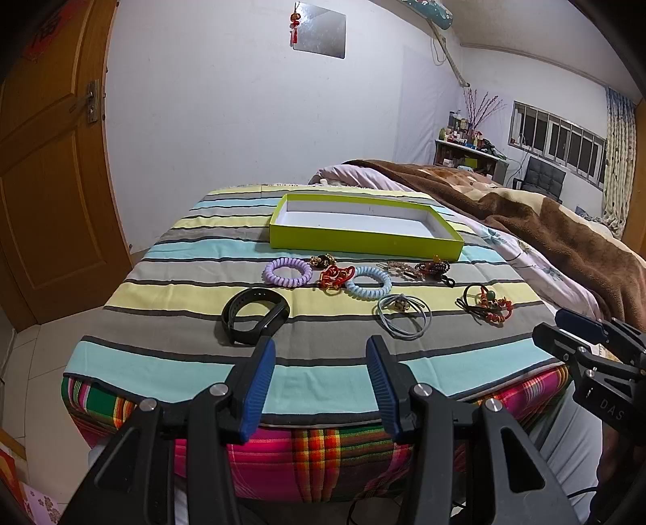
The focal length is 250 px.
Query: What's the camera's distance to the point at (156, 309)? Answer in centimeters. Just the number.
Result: 21.4
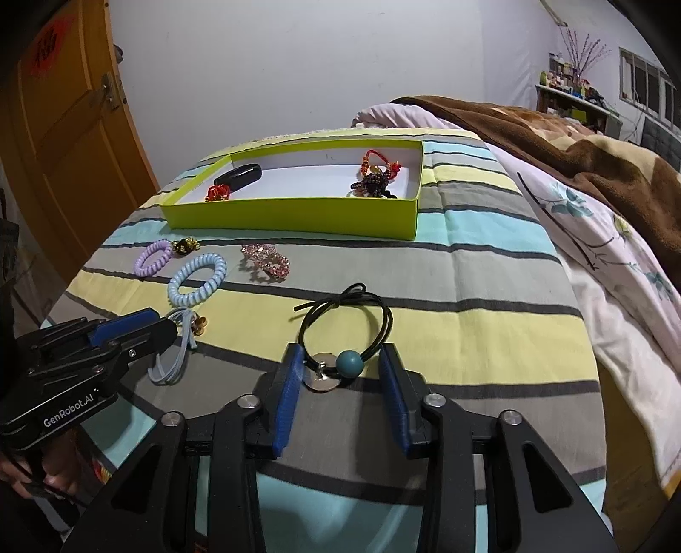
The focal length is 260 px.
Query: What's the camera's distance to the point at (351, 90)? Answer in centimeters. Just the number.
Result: 109.0
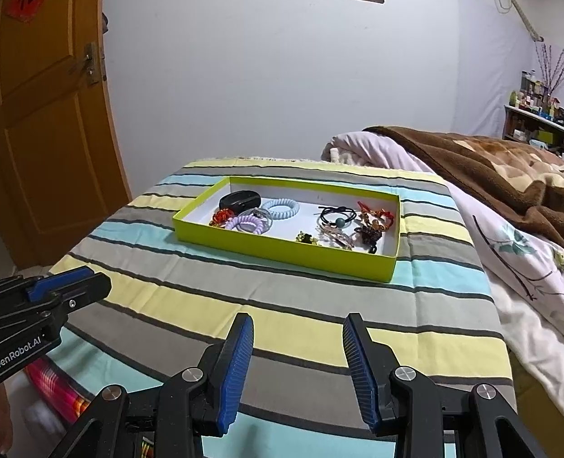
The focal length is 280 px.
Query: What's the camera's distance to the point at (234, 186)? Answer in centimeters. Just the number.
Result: 46.0
